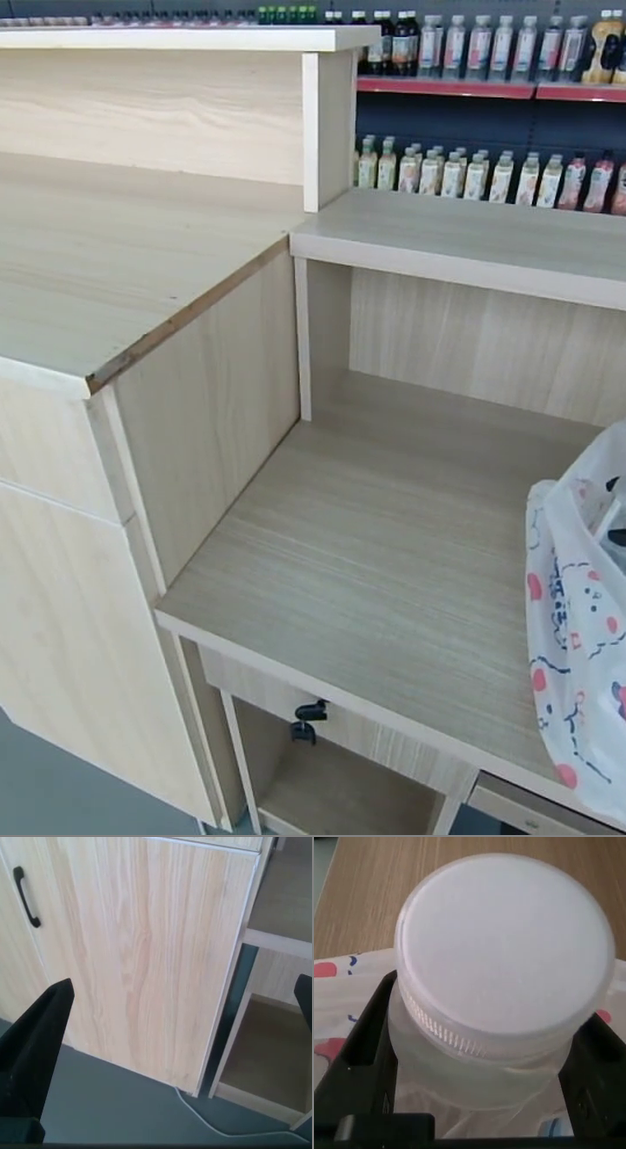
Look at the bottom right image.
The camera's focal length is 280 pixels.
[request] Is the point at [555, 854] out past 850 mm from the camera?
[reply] no
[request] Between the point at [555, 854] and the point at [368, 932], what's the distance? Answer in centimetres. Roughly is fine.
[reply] about 24 cm
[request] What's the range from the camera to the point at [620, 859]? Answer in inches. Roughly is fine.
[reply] about 14 in
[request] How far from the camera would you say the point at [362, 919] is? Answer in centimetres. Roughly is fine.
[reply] about 30 cm
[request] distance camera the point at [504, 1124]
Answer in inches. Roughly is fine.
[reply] about 8 in
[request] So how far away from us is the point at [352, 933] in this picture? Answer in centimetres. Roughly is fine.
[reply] about 29 cm
